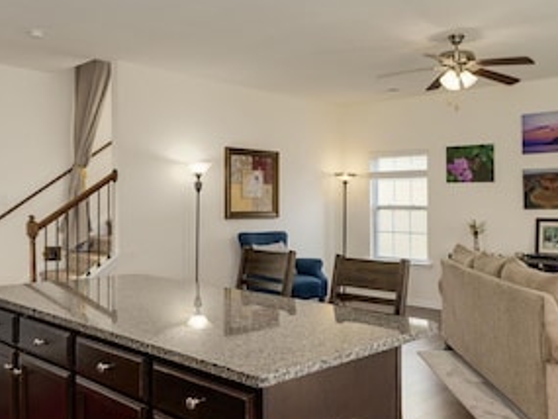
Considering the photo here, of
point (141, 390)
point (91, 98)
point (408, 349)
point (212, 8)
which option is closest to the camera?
point (141, 390)

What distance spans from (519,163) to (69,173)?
201 inches

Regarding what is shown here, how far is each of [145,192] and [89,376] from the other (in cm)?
396

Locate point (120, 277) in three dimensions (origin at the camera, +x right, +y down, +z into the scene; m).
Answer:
(-0.90, 0.38, 3.39)

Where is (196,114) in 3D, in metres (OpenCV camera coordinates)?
(-0.88, -1.03, 6.41)

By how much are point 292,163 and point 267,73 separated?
163 centimetres

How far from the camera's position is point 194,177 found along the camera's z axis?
634 cm

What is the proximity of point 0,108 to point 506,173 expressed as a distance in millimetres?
5556

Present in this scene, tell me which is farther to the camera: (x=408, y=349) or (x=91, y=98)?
(x=91, y=98)

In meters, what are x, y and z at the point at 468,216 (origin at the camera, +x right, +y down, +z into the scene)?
(2.30, 0.08, 6.95)

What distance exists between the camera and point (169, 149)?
6.17m

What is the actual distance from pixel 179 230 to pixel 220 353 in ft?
15.3

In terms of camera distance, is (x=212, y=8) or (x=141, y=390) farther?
(x=212, y=8)

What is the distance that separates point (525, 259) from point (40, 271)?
201 inches

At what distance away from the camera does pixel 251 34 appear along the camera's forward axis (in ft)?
15.7

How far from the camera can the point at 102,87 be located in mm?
6092

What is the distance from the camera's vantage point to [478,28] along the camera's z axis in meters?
4.47

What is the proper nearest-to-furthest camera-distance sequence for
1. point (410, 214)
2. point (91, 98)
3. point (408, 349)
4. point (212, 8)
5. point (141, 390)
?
1. point (141, 390)
2. point (212, 8)
3. point (408, 349)
4. point (91, 98)
5. point (410, 214)

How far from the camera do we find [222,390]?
1.63m

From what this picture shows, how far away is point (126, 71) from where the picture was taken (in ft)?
19.1

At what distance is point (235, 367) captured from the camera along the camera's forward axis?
1.58m

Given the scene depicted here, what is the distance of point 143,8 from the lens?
420 centimetres

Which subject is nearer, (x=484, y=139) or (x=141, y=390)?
(x=141, y=390)
